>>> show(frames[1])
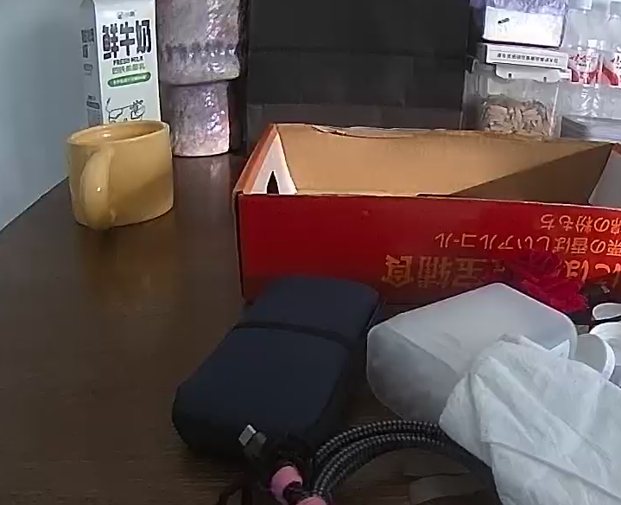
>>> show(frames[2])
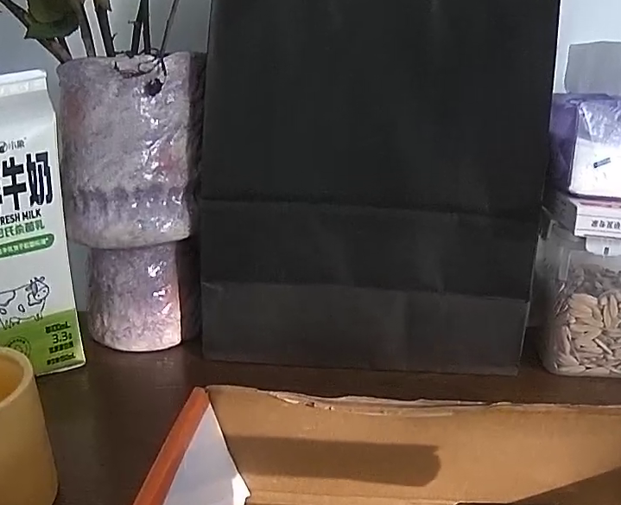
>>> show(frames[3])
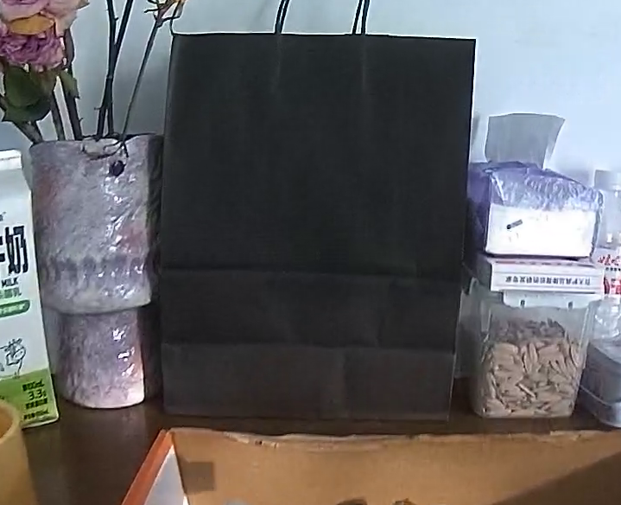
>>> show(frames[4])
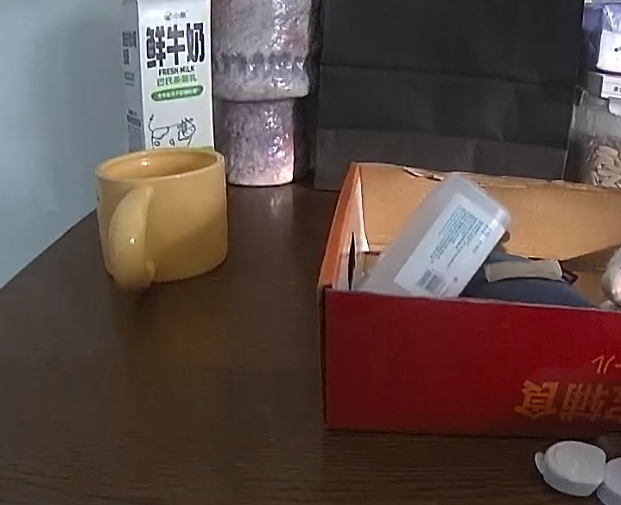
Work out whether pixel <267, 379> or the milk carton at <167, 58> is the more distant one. the milk carton at <167, 58>
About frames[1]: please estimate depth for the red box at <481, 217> 0.370 metres
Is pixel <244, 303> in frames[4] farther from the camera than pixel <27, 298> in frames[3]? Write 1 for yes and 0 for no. 0
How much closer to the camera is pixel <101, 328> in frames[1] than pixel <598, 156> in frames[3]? 0.231 metres
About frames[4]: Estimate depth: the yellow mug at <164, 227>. 0.430 metres
